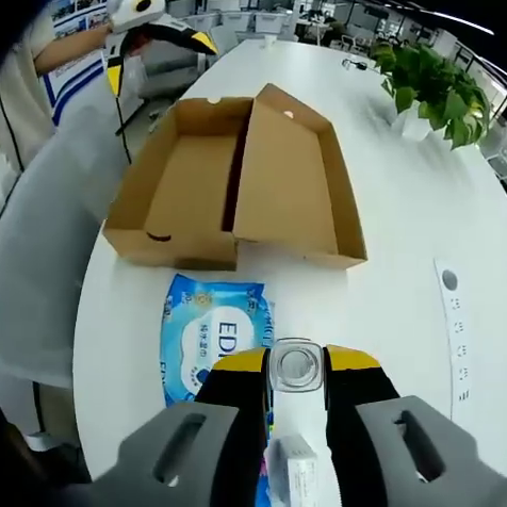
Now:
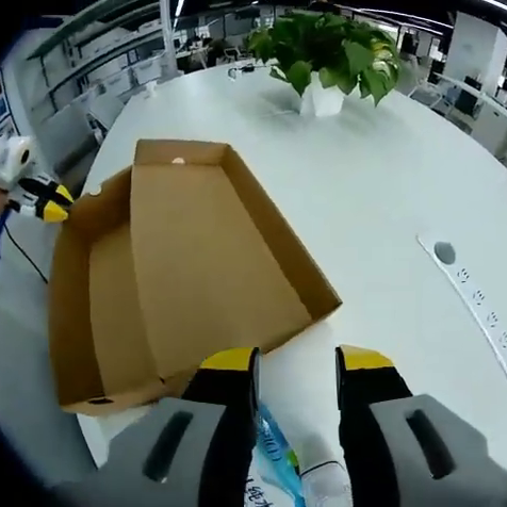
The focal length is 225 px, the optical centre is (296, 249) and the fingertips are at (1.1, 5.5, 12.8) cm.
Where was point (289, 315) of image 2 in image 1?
[325, 246]
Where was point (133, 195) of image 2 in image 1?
[252, 120]
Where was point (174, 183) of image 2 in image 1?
[283, 128]
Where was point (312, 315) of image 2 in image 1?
[340, 252]
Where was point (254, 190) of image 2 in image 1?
[338, 163]
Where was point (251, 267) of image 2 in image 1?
[313, 210]
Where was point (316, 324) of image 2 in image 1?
[340, 260]
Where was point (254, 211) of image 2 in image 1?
[330, 177]
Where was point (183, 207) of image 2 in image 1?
[286, 147]
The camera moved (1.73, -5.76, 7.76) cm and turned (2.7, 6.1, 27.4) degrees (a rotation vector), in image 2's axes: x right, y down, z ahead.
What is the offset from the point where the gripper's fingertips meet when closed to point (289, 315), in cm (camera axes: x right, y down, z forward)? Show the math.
In image 1: (325, 246)
Lens distortion: small
Corrected for the turn = (325, 246) rotated by (-2.7, -6.1, -27.4) degrees = (300, 249)
Disparity in y = 249 − 315 = -66 px
Pixels from centre = 249 − 249 = 0 px
Depth = (focal length × move down − pixels from centre × move ahead) / disparity = (225 × (-5.76) − 0 × 7.76) / (-66) = (-1296 − 0) / (-66) = -1296 / (-66) = 19.6 cm
Right of the camera ≈ -0.6 cm
Down from the camera ≈ 6.0 cm
Offset = (right, down, depth) − fingertips = (-0.6, 6.0, 19.6) − (1.1, 5.5, 12.8) = (-1.7, 0.5, 6.8) cm
Is that point where the fingertips would close? no
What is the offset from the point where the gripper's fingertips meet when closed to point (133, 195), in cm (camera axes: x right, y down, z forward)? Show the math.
In image 1: (252, 120)
Lens distortion: too large to triangulate
Estimated depth ≈ 20.9 cm
Right of the camera ≈ -19.2 cm
Down from the camera ≈ -6.4 cm
Offset = (right, down, depth) − fingertips = (-19.2, -6.4, 20.9) − (1.1, 5.5, 12.8) = (-20.3, -11.9, 8.1) cm
Is that point where the fingertips would close? no
